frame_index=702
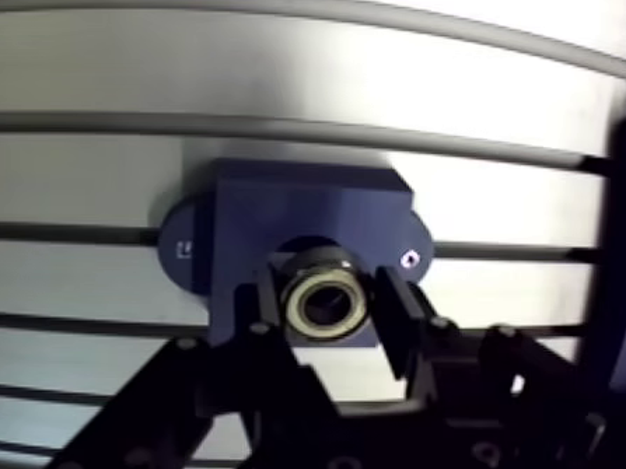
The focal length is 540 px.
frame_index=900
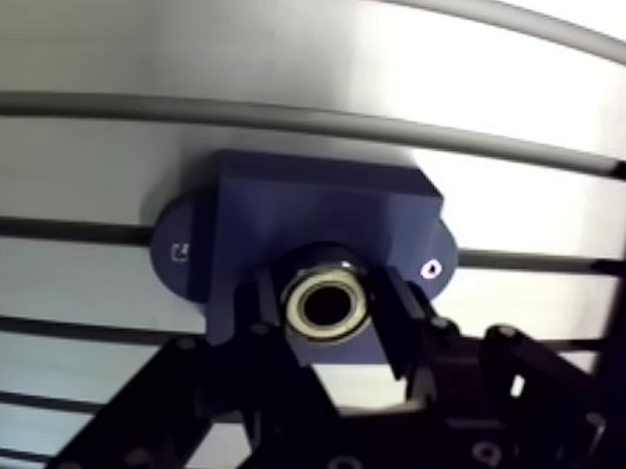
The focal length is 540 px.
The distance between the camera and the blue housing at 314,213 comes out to 6.8 in.
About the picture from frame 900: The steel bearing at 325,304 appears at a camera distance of 7.1 in.
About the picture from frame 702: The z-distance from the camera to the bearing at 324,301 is 7.2 in.
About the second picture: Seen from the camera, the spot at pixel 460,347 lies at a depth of 5.2 in.
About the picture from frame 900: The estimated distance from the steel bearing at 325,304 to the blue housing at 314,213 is 1.2 in.
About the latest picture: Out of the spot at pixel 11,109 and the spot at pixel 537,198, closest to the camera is the spot at pixel 11,109.
